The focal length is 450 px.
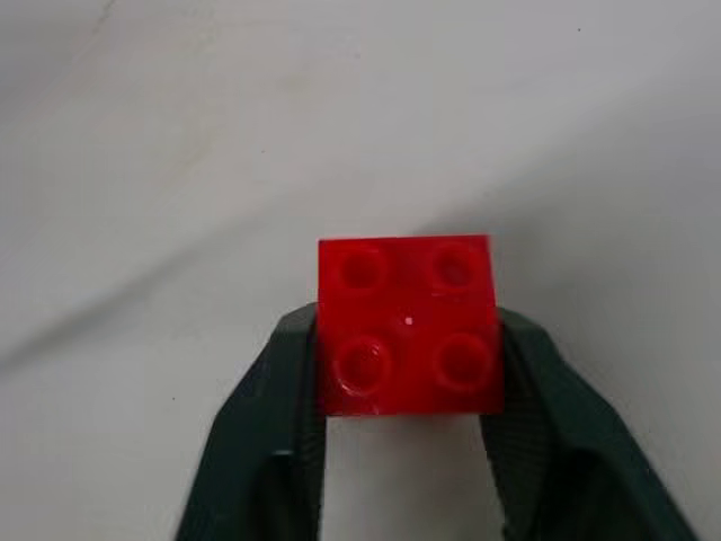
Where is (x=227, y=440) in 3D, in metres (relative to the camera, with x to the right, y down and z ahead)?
(-0.017, 0.023, 0.060)

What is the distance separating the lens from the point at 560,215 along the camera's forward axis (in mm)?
107

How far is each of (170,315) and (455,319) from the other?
0.072 meters

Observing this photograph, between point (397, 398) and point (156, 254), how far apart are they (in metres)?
0.078

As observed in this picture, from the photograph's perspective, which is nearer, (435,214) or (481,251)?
(481,251)

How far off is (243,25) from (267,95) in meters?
0.030

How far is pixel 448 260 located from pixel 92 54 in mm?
139

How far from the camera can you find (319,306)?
78 millimetres

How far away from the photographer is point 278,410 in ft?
0.203

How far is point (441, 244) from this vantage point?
79 millimetres

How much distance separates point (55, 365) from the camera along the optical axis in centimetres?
10.8

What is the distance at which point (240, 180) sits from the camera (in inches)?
4.81

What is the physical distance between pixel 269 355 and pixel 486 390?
36mm

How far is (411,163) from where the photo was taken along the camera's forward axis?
0.119 meters

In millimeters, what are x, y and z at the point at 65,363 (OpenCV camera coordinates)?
(-71, 23, 108)

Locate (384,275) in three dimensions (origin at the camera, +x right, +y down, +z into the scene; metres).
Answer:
(0.005, 0.001, 0.078)

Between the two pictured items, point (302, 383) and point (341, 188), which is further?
point (341, 188)

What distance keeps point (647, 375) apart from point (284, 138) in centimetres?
10.3

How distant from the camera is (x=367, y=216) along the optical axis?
4.50 inches

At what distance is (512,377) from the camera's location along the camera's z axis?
0.231 feet

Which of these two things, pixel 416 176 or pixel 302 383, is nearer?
pixel 302 383
